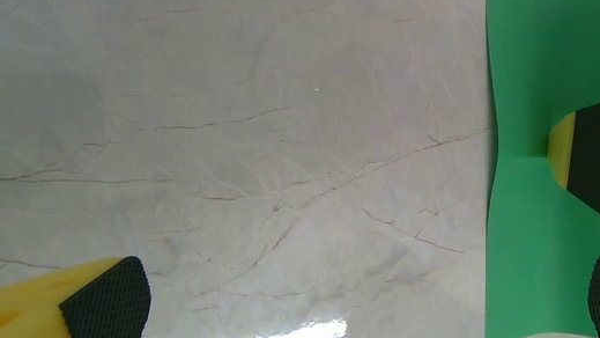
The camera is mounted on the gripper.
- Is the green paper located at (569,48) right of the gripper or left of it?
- Easy: right.
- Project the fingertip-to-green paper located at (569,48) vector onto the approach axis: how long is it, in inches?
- Approximately 6.8 inches.
